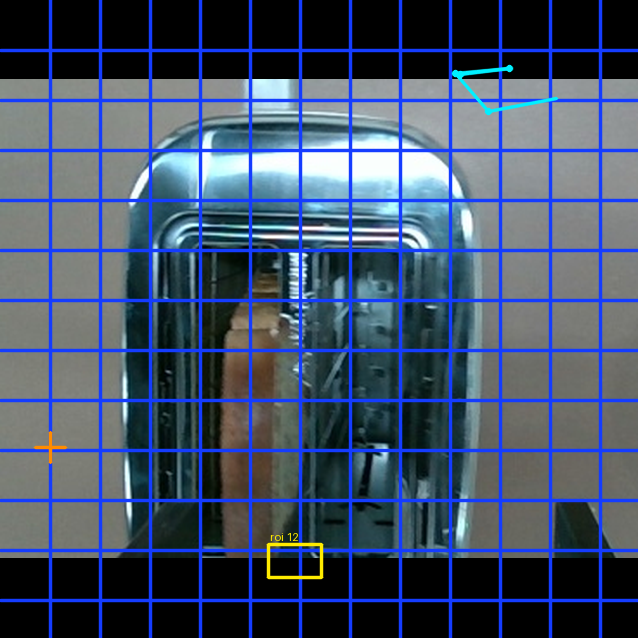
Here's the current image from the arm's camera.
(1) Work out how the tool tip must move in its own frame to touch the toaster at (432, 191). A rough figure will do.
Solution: right by 0.02 m / up by 0.08 m / forward by 0.12 m
